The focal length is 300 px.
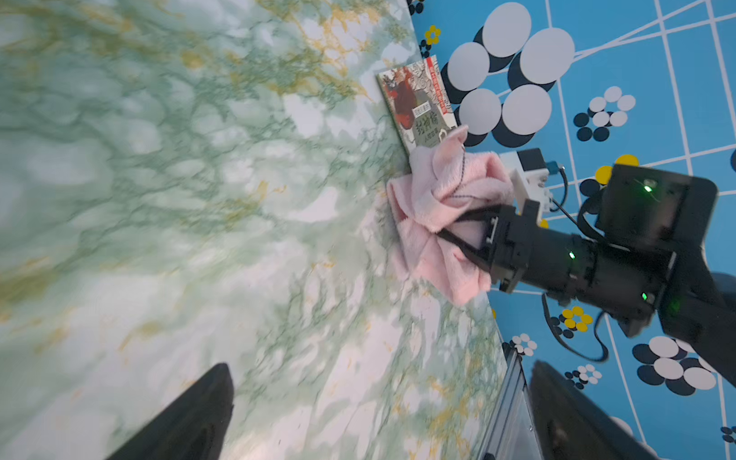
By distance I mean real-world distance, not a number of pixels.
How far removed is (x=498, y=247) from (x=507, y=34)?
412 millimetres

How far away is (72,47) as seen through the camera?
0.17 meters

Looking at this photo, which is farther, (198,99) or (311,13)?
(311,13)

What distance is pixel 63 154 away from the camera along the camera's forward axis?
16.4cm

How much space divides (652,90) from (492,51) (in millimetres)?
242

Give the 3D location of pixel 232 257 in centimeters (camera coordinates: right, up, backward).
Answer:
(-9.8, -1.8, -22.7)

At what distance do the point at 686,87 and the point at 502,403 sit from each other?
1.742 ft

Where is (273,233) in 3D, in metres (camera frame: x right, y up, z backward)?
(-0.077, -0.001, -0.254)

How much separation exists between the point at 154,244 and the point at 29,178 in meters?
0.06

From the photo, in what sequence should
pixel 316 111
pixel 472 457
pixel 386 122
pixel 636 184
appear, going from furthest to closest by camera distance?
1. pixel 472 457
2. pixel 386 122
3. pixel 316 111
4. pixel 636 184

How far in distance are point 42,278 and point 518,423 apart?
687 mm

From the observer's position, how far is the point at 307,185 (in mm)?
286

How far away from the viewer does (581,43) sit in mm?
448

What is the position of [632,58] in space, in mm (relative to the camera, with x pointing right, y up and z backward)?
(388, 235, -421)

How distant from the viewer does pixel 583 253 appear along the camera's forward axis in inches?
10.82

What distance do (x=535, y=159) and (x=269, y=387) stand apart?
0.35 metres

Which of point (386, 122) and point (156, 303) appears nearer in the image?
point (156, 303)

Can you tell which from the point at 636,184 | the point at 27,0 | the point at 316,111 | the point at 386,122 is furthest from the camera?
the point at 386,122

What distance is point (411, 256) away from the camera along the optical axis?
360 mm

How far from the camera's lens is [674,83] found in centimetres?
40.5

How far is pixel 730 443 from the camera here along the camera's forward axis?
47.8 centimetres

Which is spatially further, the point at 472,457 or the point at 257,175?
the point at 472,457

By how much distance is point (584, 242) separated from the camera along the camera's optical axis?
0.921ft
